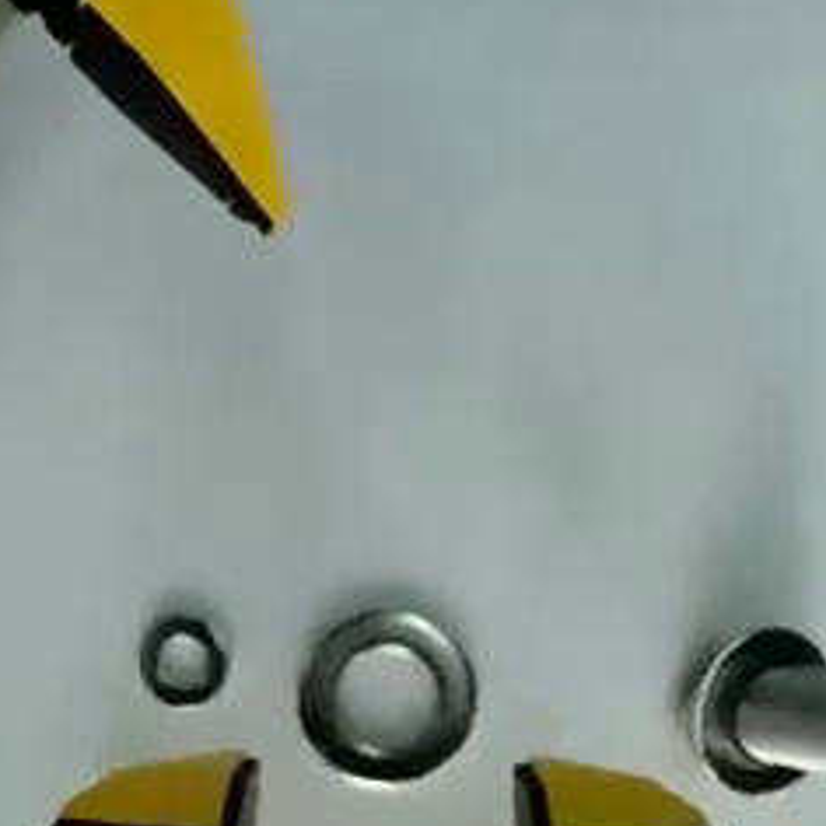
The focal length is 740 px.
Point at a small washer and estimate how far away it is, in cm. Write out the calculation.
Location: (400, 628)
Edge pixels: (299, 696), (474, 696)
Apparent size = 474 - 299 = 175 px
Actual size ≈ 3.5 cm
Depth = focal length * actual size / apparent size = 740 * 3.5 / 175 = 14.8 cm
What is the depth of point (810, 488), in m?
0.154
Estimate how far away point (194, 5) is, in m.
0.094
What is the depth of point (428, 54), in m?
0.190
